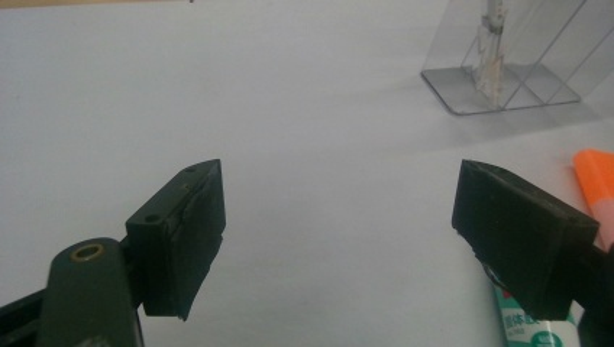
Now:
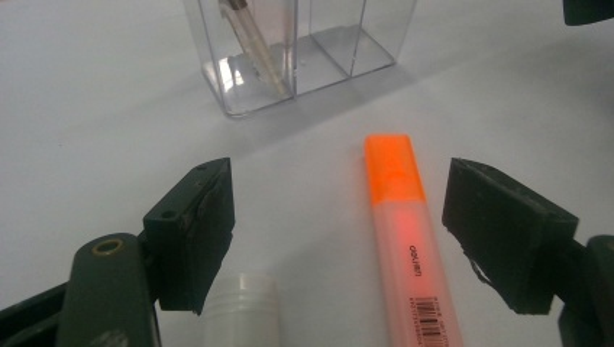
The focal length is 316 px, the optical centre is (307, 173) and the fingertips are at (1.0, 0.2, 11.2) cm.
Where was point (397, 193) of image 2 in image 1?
[611, 196]
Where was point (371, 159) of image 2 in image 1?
[586, 167]
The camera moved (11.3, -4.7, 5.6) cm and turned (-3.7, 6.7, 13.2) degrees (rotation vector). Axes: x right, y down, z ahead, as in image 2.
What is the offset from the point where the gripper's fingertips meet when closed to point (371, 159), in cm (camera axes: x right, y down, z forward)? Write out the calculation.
In image 1: (586, 167)
Lens distortion: small
Without the rotation = (586, 167) rotated by (3.7, -6.7, -13.2) degrees = (519, 93)
Parallax in x = 519 - 371 = 148 px
Pixels from centre = 519 - 307 = 212 px
Depth = (focal length * move right - pixels from centre * move ahead) / parallax = (316 * 11.3 - 212 * 5.6) / 148 = (3570.8 - 1187.2) / 148 = 2383.6 / 148 = 16.1 cm
Right of the camera = (x - centre x) * depth / focal length = (371 - 307) * 16.1 / 316 = 3.3 cm
Down from the camera = (y - centre y) * depth / focal length = (159 - 173) * 16.1 / 316 = -0.7 cm
Offset = (right, down, depth) - fingertips = (3.3, -0.7, 16.1) - (1.0, 0.2, 11.2) = (2.3, -0.9, 4.9) cm
Is that point where the fingertips would close? no
